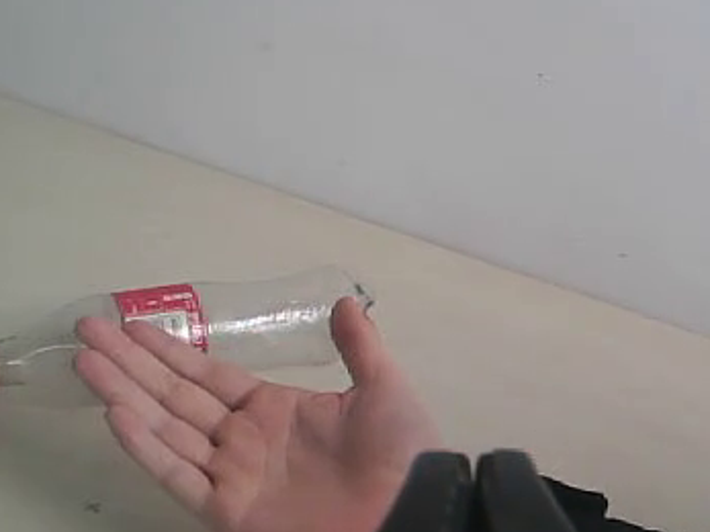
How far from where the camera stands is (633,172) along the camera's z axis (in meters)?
0.73

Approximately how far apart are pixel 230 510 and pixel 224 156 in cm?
55.6

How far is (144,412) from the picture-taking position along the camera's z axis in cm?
42.0

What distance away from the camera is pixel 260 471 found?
1.309ft

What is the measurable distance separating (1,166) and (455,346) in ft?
1.37

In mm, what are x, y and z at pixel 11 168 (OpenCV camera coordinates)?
(-279, -80, 866)

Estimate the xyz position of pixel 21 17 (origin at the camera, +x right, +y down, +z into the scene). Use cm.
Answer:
(-29.7, -22.4, 94.8)

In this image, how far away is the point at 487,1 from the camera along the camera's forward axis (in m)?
0.73

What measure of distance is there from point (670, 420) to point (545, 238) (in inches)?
7.60

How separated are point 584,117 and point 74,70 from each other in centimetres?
47.8

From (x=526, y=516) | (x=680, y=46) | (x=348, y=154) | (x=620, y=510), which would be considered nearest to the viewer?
(x=526, y=516)

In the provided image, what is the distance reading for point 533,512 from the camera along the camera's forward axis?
0.323ft

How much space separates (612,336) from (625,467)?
0.505 ft

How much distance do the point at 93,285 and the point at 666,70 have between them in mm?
426

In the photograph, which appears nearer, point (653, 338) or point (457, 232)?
point (653, 338)

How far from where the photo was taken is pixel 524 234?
798 millimetres

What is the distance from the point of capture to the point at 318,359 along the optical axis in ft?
2.17

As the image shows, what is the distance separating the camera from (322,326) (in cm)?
65.2

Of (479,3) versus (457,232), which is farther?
(457,232)

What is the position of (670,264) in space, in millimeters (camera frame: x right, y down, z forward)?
(240, -1, 749)

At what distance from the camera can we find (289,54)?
0.83 m

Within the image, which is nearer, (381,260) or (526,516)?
(526,516)

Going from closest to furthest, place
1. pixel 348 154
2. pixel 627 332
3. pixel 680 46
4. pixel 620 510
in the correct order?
pixel 620 510, pixel 680 46, pixel 627 332, pixel 348 154
